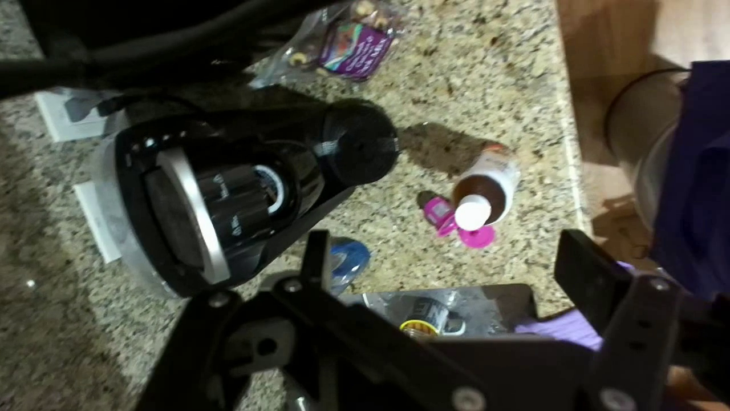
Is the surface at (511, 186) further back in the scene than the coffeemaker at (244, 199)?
yes

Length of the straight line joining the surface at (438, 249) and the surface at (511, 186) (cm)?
23.2 cm

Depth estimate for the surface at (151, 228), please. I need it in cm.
44.4 cm

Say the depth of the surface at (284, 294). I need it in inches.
4.4 in

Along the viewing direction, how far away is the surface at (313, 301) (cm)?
10.8 cm

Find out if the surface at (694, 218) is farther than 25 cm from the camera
yes

